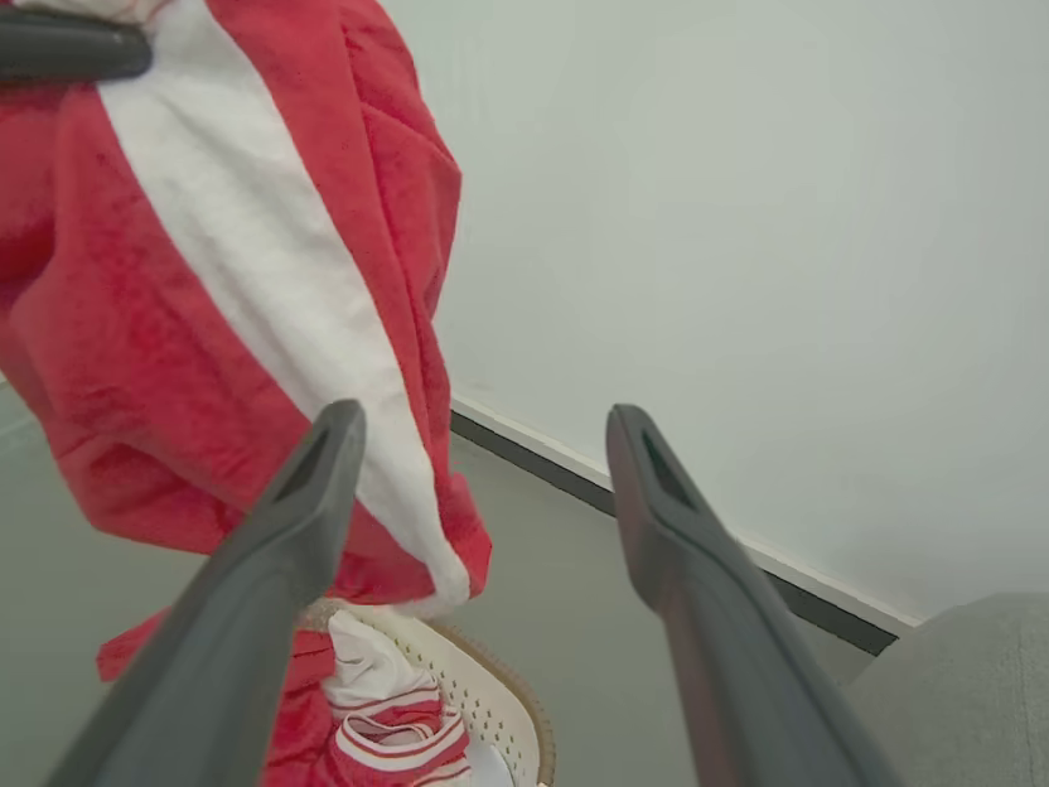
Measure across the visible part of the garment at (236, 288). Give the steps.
True span ≈ 12.6 cm
Edge pixels: (52, 449), (431, 119)
Span in pixels = sqrt((431 - 52)^2 + (449 - 119)^2) = 503 px
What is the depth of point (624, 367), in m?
0.76
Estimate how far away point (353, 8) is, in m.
0.15
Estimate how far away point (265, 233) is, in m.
0.13
